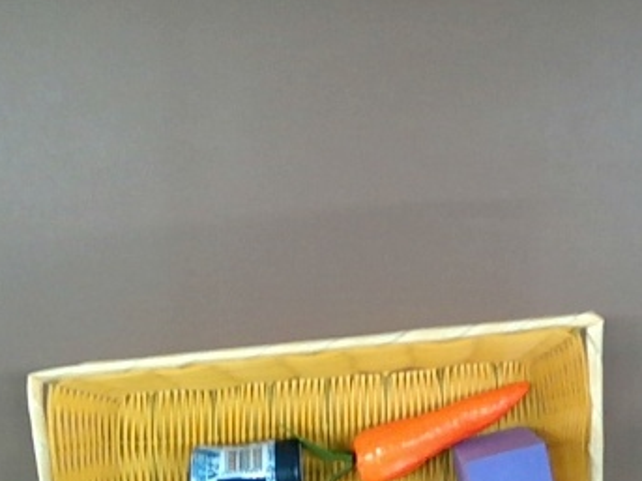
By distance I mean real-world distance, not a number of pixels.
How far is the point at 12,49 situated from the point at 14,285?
16.9 cm

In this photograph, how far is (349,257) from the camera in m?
0.541

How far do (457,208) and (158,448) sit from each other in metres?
0.288

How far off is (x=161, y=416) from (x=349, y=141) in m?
0.247

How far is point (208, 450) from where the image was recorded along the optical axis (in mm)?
516

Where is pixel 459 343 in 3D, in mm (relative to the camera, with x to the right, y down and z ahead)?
(93, 69, 475)

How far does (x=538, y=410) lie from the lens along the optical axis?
526mm

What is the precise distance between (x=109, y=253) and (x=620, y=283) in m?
0.384

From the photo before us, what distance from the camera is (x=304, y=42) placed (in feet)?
1.774

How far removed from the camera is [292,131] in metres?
0.542

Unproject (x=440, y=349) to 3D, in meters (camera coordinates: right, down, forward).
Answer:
(0.082, 0.074, 0.486)

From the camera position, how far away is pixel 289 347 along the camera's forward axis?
0.470 metres

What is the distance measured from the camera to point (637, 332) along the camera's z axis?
533mm

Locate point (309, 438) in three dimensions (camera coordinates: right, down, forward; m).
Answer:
(-0.008, 0.150, 0.540)

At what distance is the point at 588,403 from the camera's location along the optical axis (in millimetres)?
467

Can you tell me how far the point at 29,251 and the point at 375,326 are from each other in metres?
0.260

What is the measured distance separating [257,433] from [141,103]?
0.256 m

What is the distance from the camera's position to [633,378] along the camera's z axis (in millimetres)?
534
